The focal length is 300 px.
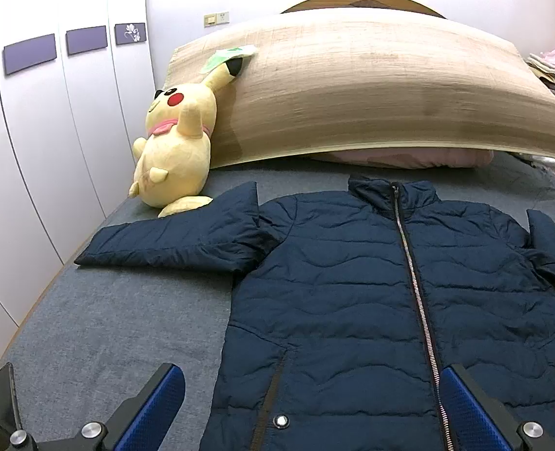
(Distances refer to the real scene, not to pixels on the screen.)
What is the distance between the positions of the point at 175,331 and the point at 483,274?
432mm

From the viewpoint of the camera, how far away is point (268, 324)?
0.341m

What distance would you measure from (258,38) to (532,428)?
3.324 ft

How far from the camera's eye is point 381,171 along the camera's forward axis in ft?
2.409

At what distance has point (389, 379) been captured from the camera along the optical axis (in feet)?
0.834

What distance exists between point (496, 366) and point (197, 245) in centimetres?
43.2

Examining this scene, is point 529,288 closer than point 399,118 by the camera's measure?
Yes

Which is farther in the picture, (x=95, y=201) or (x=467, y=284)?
(x=95, y=201)

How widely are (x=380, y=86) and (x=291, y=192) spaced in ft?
1.078

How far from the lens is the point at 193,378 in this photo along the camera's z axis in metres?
0.302

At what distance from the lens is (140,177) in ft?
2.085

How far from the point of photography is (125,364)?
1.065 ft

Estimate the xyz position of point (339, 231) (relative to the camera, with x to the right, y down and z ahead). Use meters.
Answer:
(0.100, 0.008, 0.480)

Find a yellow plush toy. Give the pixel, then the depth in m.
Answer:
[177, 140], 0.619 m

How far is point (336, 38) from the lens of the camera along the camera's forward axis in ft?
2.263

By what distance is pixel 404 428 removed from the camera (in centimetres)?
20.4

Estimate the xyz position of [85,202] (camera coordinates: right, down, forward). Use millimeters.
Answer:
(-1105, -181, 1479)

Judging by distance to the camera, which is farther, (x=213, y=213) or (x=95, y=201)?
(x=95, y=201)

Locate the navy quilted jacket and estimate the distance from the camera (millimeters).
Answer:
[360, 316], 331 millimeters

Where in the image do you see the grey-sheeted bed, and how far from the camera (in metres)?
[106,335], 0.367 metres
